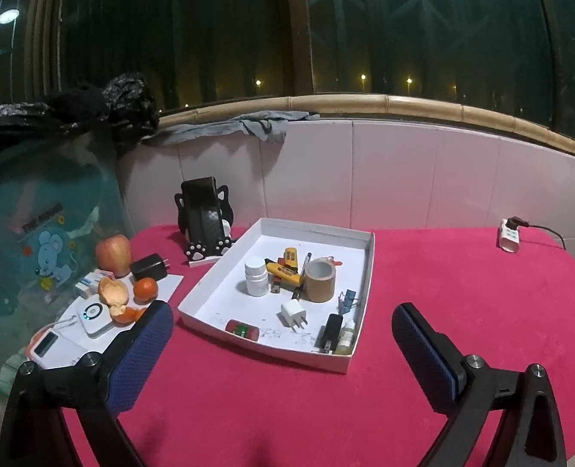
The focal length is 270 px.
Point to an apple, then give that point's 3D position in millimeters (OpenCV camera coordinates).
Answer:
(114, 253), at (-332, 38, 430)

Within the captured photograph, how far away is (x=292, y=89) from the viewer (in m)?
0.58

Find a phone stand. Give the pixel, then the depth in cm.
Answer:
(223, 203), 55.3 cm

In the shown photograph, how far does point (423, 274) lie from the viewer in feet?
1.45

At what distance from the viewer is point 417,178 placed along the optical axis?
53.5cm

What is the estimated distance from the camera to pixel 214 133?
20.62 inches

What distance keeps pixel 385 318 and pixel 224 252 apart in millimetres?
316

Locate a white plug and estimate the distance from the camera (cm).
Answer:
(293, 311), 35.5 cm

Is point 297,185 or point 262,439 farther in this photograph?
point 297,185

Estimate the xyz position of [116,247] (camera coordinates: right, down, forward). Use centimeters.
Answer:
(-33.0, 2.7, 43.6)

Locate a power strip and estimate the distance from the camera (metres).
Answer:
[509, 240], 0.458 metres

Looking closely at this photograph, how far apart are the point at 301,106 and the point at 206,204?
0.29 m

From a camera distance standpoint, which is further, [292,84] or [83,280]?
[292,84]

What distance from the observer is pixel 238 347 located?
1.089 feet

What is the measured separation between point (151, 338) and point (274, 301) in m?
0.33

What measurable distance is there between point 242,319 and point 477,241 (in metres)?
0.55

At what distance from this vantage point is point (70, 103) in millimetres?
306

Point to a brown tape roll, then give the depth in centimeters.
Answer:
[320,281], 38.0 centimeters

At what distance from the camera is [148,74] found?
595 mm

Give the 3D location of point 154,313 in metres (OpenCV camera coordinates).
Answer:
(-0.051, 0.031, 0.089)

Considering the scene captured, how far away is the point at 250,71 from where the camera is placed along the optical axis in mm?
583

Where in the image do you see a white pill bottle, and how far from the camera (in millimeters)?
[256, 276], 400 millimeters

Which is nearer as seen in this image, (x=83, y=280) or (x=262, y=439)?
(x=262, y=439)
